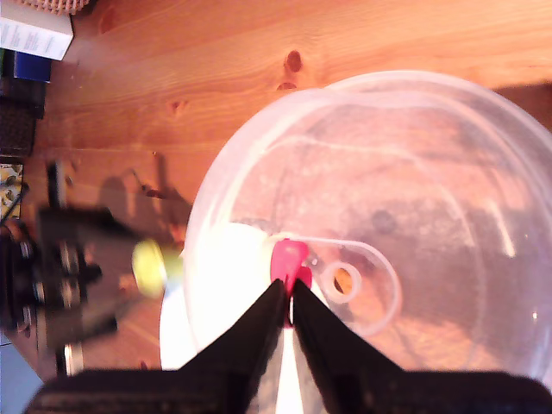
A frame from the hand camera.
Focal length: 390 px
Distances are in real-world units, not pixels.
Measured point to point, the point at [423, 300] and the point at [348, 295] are 2 in apart.
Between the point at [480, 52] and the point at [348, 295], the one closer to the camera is the point at [480, 52].
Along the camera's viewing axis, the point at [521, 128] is 7 in out.
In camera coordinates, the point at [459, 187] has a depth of 8 in.
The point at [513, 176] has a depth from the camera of 7 in.
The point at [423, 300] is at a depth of 8 in.
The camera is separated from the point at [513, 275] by 7 in.
